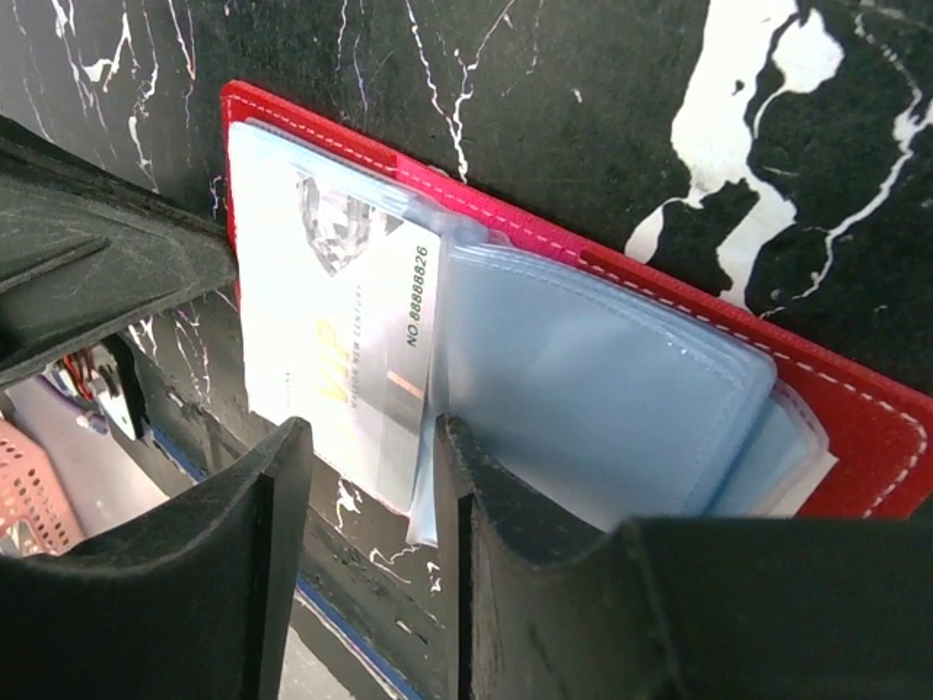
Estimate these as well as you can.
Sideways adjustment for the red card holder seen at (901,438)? It comes to 0.076 meters right.
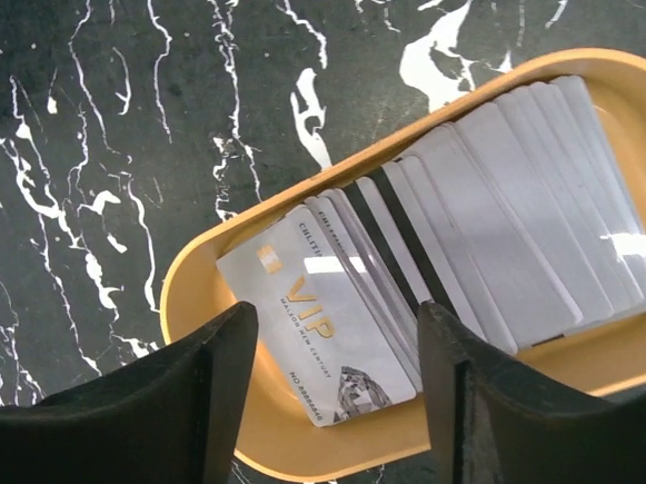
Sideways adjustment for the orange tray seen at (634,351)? It comes to 0.098 meters right.
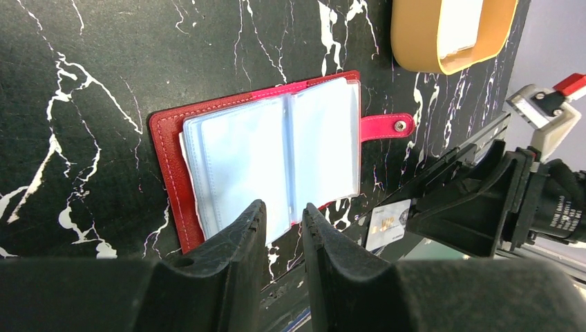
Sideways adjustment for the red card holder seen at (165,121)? It comes to 0.055 meters left.
